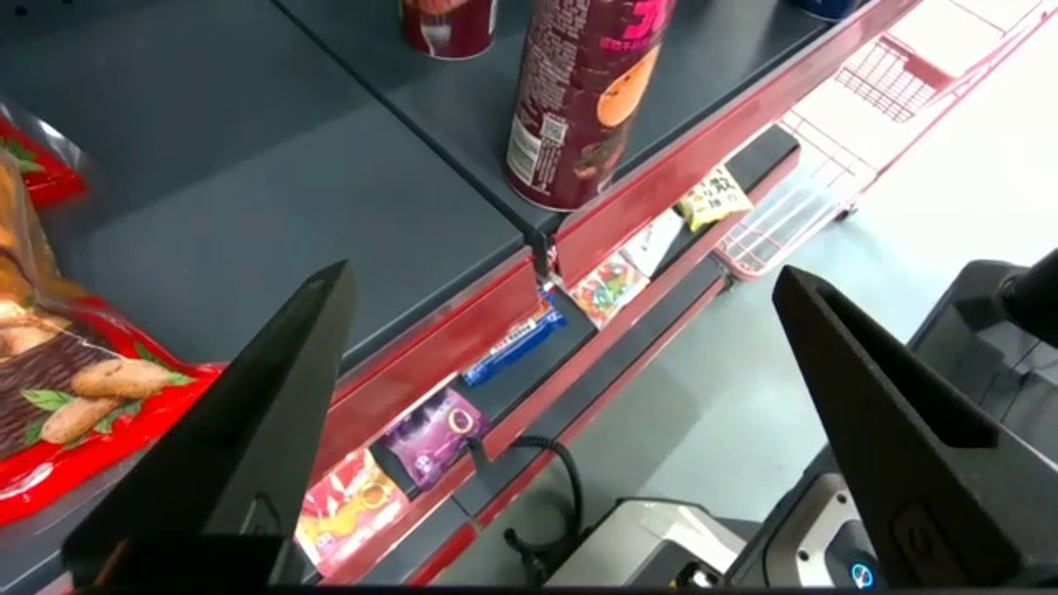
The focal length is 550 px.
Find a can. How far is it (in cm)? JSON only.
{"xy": [592, 40], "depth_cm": 23.0}
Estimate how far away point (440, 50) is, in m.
0.364
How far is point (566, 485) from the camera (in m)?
1.154
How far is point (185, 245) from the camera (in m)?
0.268
